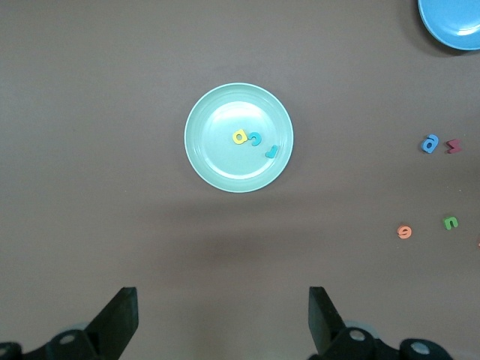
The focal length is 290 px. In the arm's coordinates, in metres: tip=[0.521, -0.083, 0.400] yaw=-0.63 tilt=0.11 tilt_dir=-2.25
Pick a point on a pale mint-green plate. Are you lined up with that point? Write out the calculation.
Pale mint-green plate: at (207, 162)
Where the gripper would land: (237, 175)
Offset right in the picture: about -0.057 m
Offset up in the picture: about 0.027 m
Picture right, in the arm's axes = (cos(yaw), sin(yaw)) = (cos(-0.63), sin(-0.63)) = (0.808, -0.589)
Picture up, in the arm's axes = (-sin(yaw), cos(yaw)) = (0.589, 0.808)
Move = offset right * picture right + offset up * picture up = -0.057 * (0.808, -0.589) + 0.027 * (0.589, 0.808) = (-0.030, 0.055) m
Goal = tip + move = (0.521, -0.083) + (-0.030, 0.055) = (0.491, -0.028) m
Distance to move = sqrt((-0.030)^2 + 0.055^2) = 0.063 m
Lined up (within 0.02 m)? 0.063 >= 0.02, so no
